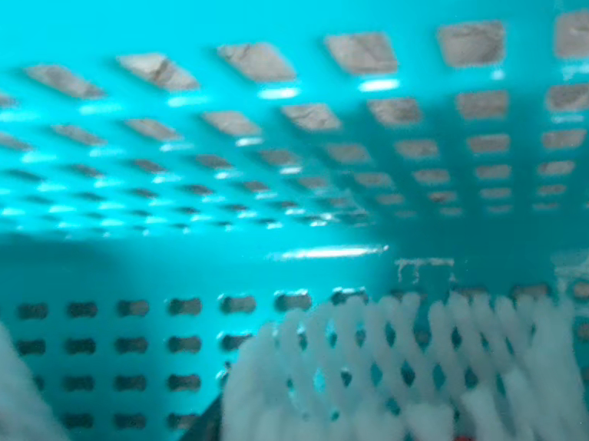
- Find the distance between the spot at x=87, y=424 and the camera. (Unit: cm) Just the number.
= 17.3
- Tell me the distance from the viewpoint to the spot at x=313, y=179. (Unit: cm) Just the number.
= 9.8
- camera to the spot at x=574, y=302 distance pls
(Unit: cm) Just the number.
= 11.5
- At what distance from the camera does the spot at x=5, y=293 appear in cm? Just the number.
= 17.8
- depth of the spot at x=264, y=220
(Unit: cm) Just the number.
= 13.7
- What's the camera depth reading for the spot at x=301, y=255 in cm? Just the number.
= 14.1
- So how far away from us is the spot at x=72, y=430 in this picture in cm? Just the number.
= 17.1
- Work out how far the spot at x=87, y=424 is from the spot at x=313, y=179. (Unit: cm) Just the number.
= 10.9
